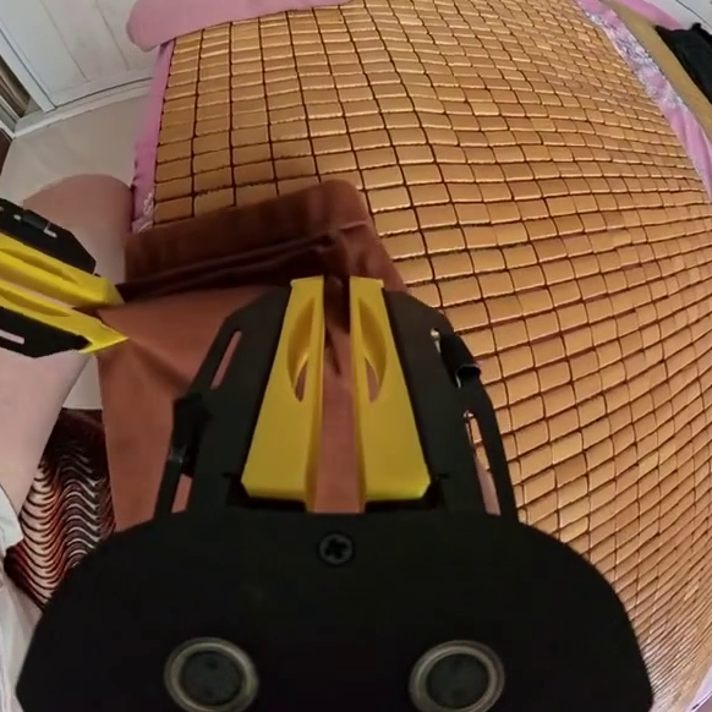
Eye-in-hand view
The actual distance between the surface at x=126, y=108 and the surface at x=77, y=97 is close to 218 mm.
Measured from the camera, the closer of the surface at x=580, y=121 and the surface at x=186, y=279 is the surface at x=186, y=279.
Of the surface at x=77, y=97 and the surface at x=178, y=127, the one in front from the camera's view is the surface at x=178, y=127.
Relative to the camera, the surface at x=126, y=108 is deeper than the surface at x=304, y=151 by 474 mm.
